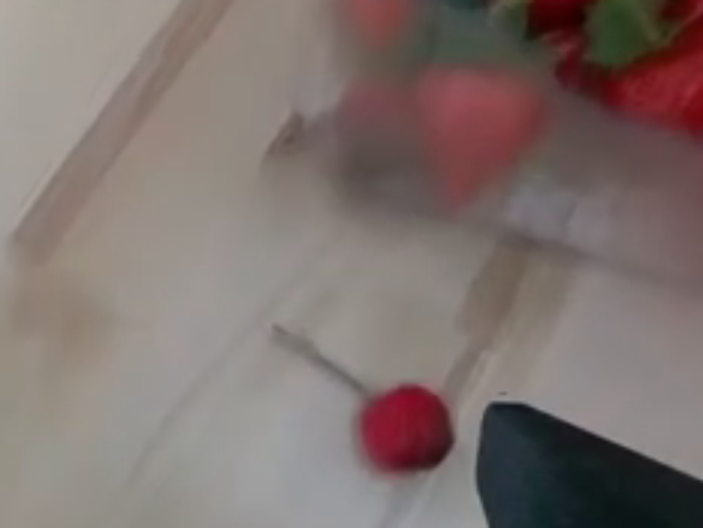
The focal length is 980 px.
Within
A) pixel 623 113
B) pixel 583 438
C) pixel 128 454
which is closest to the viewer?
pixel 583 438

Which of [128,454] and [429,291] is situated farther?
[429,291]

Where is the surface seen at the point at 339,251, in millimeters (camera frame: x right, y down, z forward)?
(-4, -3, 265)

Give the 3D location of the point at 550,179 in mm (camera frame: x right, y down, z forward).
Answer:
(51, -23, 283)

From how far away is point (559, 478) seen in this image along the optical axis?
3.77 inches

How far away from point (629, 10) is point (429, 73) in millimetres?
58

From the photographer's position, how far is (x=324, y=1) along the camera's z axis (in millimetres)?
284

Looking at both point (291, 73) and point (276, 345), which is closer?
point (276, 345)

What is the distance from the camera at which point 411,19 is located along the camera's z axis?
25.4cm

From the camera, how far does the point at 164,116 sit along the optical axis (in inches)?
10.39

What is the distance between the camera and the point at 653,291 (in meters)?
0.281

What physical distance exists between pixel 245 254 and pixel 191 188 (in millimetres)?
23

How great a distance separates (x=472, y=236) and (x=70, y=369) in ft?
0.368

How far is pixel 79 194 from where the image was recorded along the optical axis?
0.252 m

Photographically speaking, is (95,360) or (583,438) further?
(95,360)

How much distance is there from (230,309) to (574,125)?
0.097 m

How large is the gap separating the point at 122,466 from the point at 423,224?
0.336ft

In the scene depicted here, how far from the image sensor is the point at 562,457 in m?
0.096

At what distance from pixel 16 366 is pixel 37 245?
0.106 feet

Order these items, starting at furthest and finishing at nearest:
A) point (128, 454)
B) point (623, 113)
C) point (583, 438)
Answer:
1. point (623, 113)
2. point (128, 454)
3. point (583, 438)

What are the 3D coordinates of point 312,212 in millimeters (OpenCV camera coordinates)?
(-11, -14, 266)

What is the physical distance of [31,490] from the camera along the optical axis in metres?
0.230

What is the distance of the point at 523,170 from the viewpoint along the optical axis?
0.279 metres
